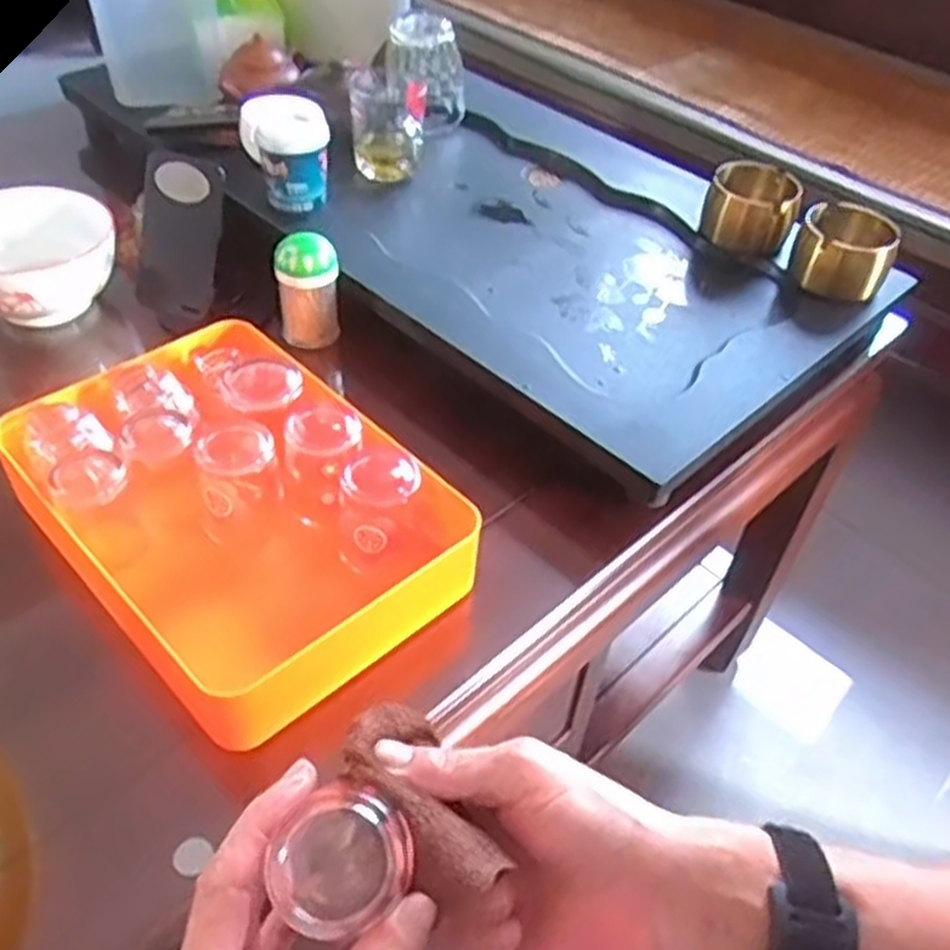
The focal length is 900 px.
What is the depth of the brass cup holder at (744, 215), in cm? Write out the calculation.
Edge pixels: (770, 164), (735, 256)
Real size: about 8.7 cm
Size in pixels = sqrt((770 - 735)^2 + (256 - 164)^2) = 98 px
Distance from the camera = focal length * real size / size in pixels = 900 * 8.7 / 98 = 79.9 cm
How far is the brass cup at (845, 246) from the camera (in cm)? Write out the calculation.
Edge pixels: (796, 235), (892, 267)
Real size: about 8.4 cm
Size in pixels = sqrt((892 - 796)^2 + (267 - 235)^2) = 101 px
Distance from the camera = focal length * real size / size in pixels = 900 * 8.4 / 101 = 74.9 cm
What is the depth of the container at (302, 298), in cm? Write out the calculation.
Edge pixels: (306, 231), (307, 350)
Real size: about 9.6 cm
Size in pixels = sqrt((307 - 306)^2 + (350 - 231)^2) = 119 px
Distance from the camera = focal length * real size / size in pixels = 900 * 9.6 / 119 = 72.6 cm
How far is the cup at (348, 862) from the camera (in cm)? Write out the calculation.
Edge pixels: (392, 805), (286, 925)
Real size: about 6.0 cm
Size in pixels = sqrt((392 - 286)^2 + (925 - 805)^2) = 160 px
Distance from the camera = focal length * real size / size in pixels = 900 * 6.0 / 160 = 33.8 cm
